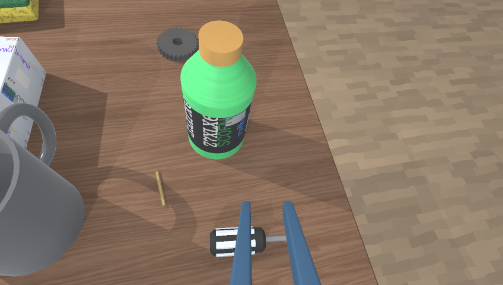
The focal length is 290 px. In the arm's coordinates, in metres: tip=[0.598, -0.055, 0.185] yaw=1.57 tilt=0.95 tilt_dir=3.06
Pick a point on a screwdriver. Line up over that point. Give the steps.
Screwdriver: at (228, 237)
Where the gripper would land if lowered straight down: (243, 240)
Error right in the image ~ -0.013 m
Error up in the image ~ 0.002 m
Image right, in the arm's axes = (cos(yaw), sin(yaw)) = (cos(1.57), sin(1.57)) = (0.001, 1.000)
Image up, in the arm's axes = (-sin(yaw), cos(yaw)) = (-1.000, 0.001)
Move = error right * image right + error up * image up = -0.013 * (0.001, 1.000) + 0.002 * (-1.000, 0.001) = (-0.002, -0.013) m
New position = tip + move = (0.598, -0.055) + (-0.002, -0.013) = (0.596, -0.068) m
Distance to move = sqrt((-0.002)**2 + (-0.013)**2) = 0.013 m
Lined up before moving (within 0.02 m)? 0.013 < 0.02, so yes
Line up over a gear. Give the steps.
Gear: at (177, 50)
Where the gripper would land if lowered straight down: (243, 240)
Error right in the image ~ -0.080 m
Error up in the image ~ 0.221 m
Image right, in the arm's axes = (cos(yaw), sin(yaw)) = (cos(1.57), sin(1.57)) = (0.001, 1.000)
Image up, in the arm's axes = (-sin(yaw), cos(yaw)) = (-1.000, 0.001)
Move = error right * image right + error up * image up = -0.080 * (0.001, 1.000) + 0.221 * (-1.000, 0.001) = (-0.221, -0.080) m
New position = tip + move = (0.598, -0.055) + (-0.221, -0.080) = (0.377, -0.135) m
Distance to move = sqrt((-0.221)**2 + (-0.080)**2) = 0.235 m
Lined up before moving (within 0.02 m)? 0.235 >= 0.02, so no
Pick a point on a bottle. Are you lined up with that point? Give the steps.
Bottle: at (217, 91)
Where the gripper would land if lowered straight down: (243, 240)
Error right in the image ~ -0.028 m
Error up in the image ~ 0.091 m
Image right, in the arm's axes = (cos(yaw), sin(yaw)) = (cos(1.57), sin(1.57)) = (0.001, 1.000)
Image up, in the arm's axes = (-sin(yaw), cos(yaw)) = (-1.000, 0.001)
Move = error right * image right + error up * image up = -0.028 * (0.001, 1.000) + 0.091 * (-1.000, 0.001) = (-0.091, -0.028) m
New position = tip + move = (0.598, -0.055) + (-0.091, -0.028) = (0.507, -0.083) m
Distance to move = sqrt((-0.091)**2 + (-0.028)**2) = 0.095 m
Lined up (within 0.02 m)? 0.095 >= 0.02, so no
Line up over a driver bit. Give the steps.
Driver bit: at (160, 189)
Where the gripper would land if lowered straight down: (243, 240)
Error right in the image ~ -0.078 m
Error up in the image ~ 0.049 m
Image right, in the arm's axes = (cos(yaw), sin(yaw)) = (cos(1.57), sin(1.57)) = (0.001, 1.000)
Image up, in the arm's axes = (-sin(yaw), cos(yaw)) = (-1.000, 0.001)
Move = error right * image right + error up * image up = -0.078 * (0.001, 1.000) + 0.049 * (-1.000, 0.001) = (-0.049, -0.078) m
New position = tip + move = (0.598, -0.055) + (-0.049, -0.078) = (0.549, -0.133) m
Distance to move = sqrt((-0.049)**2 + (-0.078)**2) = 0.092 m
Lined up before moving (within 0.02 m)? 0.092 >= 0.02, so no
